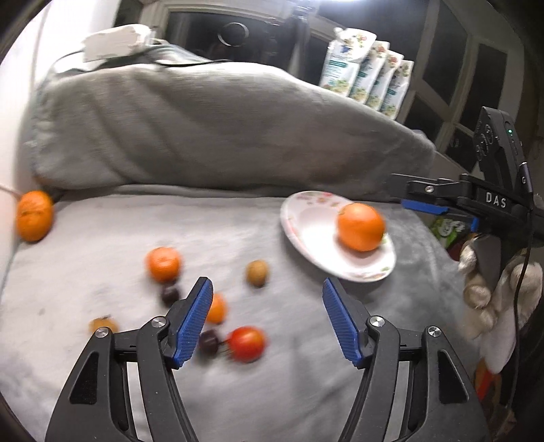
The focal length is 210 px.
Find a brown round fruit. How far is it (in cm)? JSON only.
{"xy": [257, 272], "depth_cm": 20.9}
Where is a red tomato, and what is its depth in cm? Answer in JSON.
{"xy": [246, 343], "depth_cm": 14.5}
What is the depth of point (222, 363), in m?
0.15
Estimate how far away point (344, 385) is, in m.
0.14
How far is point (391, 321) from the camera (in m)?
0.21
